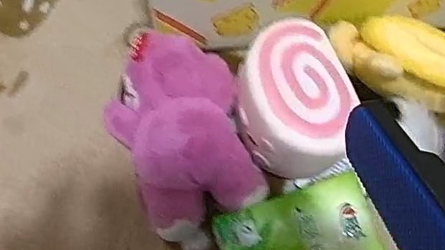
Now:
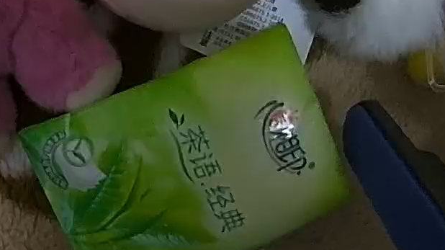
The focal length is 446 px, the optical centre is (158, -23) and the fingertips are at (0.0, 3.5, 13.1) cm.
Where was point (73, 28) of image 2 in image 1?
[248, 166]
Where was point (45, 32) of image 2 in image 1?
[236, 165]
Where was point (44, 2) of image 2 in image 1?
[236, 151]
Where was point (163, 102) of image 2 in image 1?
[291, 203]
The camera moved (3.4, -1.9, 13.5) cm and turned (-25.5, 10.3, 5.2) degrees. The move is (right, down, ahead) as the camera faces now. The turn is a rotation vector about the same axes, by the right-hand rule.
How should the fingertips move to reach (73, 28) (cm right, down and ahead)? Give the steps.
Match in image 1: (248, 166)
Lens distortion: too large to triangulate
Estimated depth ~ 12.1 cm
Right of the camera = (x - centre x) * depth / focal length = (73 - 158) * 12.1 / 446 = -2.3 cm
Down from the camera = (y - centre y) * depth / focal length = (28 - (-23)) * 12.1 / 446 = 1.4 cm
From the fingertips = (right, down, depth) - fingertips = (-2.3, 1.4, 12.1) - (0.0, 3.5, 13.1) = (-2.3, -2.1, -1.0) cm
Between the fingers? no
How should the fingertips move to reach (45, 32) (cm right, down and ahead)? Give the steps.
Match in image 1: (236, 165)
Lens distortion: too large to triangulate
Estimated depth ~ 11.7 cm
Right of the camera = (x - centre x) * depth / focal length = (45 - 158) * 11.7 / 446 = -3.0 cm
Down from the camera = (y - centre y) * depth / focal length = (32 - (-23)) * 11.7 / 446 = 1.4 cm
From the fingertips = (right, down, depth) - fingertips = (-3.0, 1.4, 11.7) - (0.0, 3.5, 13.1) = (-3.0, -2.1, -1.4) cm
Between the fingers? no
